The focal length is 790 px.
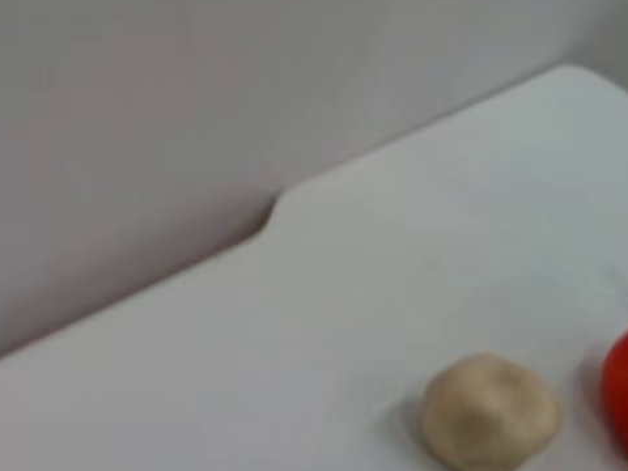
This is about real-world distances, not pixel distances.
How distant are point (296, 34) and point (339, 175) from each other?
140 millimetres

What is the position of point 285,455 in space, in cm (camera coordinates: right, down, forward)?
(-1.3, 10.4, 37.1)

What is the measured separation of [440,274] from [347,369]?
0.348ft

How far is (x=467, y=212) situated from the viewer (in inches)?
21.54

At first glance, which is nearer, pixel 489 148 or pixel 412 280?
pixel 412 280

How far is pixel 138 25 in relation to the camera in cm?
33.9

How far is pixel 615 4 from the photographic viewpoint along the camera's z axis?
29.26 inches

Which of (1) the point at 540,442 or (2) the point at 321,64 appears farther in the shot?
(2) the point at 321,64

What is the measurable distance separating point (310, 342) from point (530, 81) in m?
0.386

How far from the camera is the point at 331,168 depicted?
54.7 cm

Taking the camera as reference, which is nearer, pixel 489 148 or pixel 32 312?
pixel 32 312

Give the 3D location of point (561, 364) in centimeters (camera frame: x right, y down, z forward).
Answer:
(14.0, 7.3, 46.1)

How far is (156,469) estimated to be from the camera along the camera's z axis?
34.9 cm

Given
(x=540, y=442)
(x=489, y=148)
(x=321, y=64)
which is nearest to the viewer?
(x=540, y=442)

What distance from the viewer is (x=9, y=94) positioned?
311 mm

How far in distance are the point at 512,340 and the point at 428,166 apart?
0.525ft

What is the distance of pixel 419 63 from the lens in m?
0.545

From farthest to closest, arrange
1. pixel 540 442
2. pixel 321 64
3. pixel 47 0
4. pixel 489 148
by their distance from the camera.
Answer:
pixel 489 148 > pixel 321 64 > pixel 540 442 > pixel 47 0

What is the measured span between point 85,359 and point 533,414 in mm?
213

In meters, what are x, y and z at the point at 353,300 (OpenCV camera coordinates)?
(0.023, 0.037, 0.459)

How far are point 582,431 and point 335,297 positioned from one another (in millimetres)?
148

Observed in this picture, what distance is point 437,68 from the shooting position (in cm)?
57.0

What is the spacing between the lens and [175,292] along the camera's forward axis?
1.416 feet
